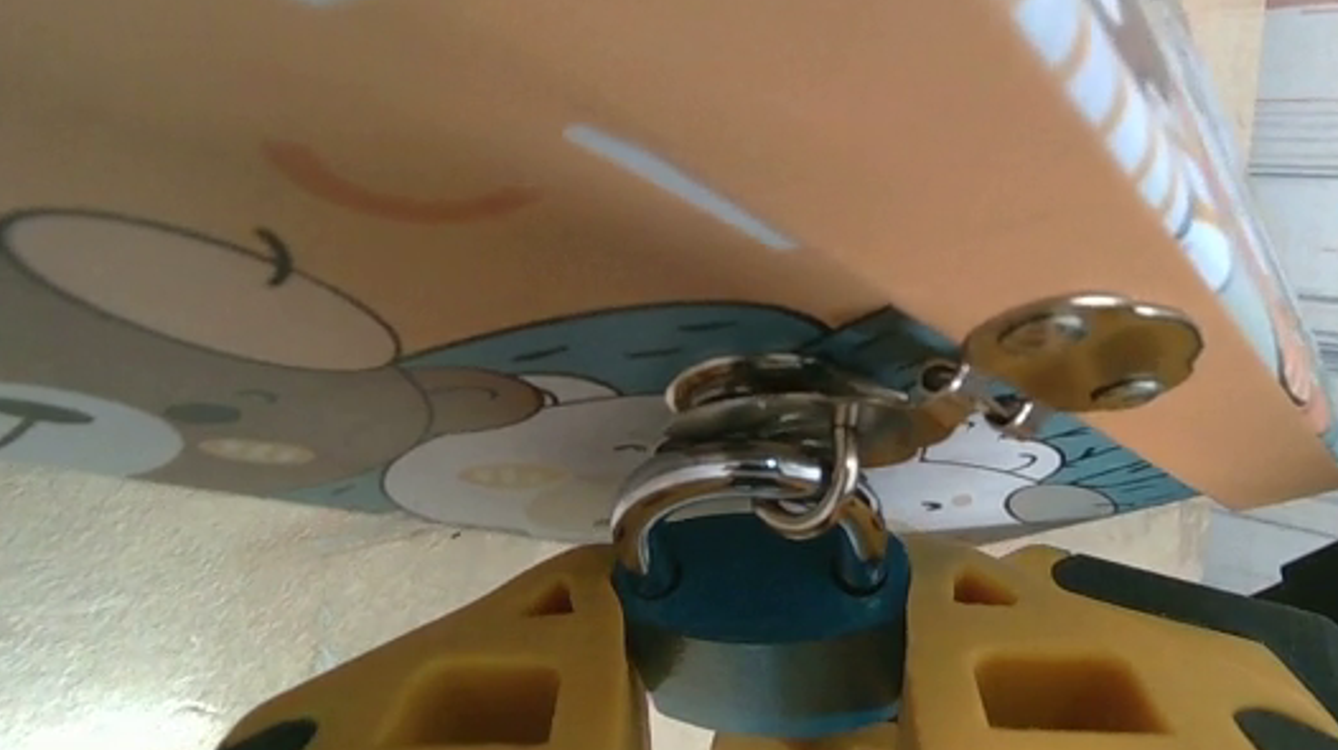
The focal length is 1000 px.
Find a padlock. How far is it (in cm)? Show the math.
Pixel: (761, 631)
Endpoints: (613, 583), (905, 598)
Apparent span = √((905 − 613)² + (598 − 583)²) = 292 px
Real span ≈ 2.4 cm
Distance = focal length × real span ÷ apparent span = 1000 × 2.4 ÷ 292 = 8.2 cm
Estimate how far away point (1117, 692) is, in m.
0.069
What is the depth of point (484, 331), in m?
0.067
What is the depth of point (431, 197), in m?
0.051
